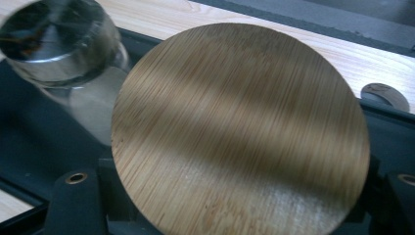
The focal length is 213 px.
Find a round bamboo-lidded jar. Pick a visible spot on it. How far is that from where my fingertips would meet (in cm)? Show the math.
Where the fingertips would meet: at (223, 133), depth ≈ 11.2 cm
Round bamboo-lidded jar: at (240, 132), depth ≈ 6.8 cm
Forward = object depth − fingertip depth = 6.8 − 11.2 = -4.4 cm
Right of the fingertips ≈ 0.2 cm
Down from the fingertips ≈ -0.4 cm
Total distance = √(forward² + right² + down²) = √((-4.4)² + 0.2² + (-0.4)²) = 4.4 cm
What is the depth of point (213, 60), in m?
0.079
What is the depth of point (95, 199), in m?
0.060
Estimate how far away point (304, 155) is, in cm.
6.5
